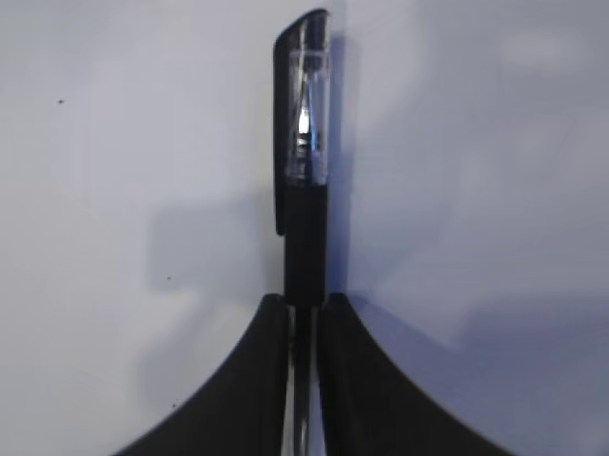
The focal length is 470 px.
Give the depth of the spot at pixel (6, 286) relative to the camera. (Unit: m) 0.13 m
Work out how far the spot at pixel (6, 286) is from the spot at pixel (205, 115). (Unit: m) 0.08 m
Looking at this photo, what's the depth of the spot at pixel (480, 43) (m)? 0.11 m
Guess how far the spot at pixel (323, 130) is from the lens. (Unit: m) 0.11 m
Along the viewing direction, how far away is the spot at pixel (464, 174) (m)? 0.11 m
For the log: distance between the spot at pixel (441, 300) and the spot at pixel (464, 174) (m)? 0.03 m
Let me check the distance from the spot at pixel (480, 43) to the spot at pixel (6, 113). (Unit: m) 0.12 m
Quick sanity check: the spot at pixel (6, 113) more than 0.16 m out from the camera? No
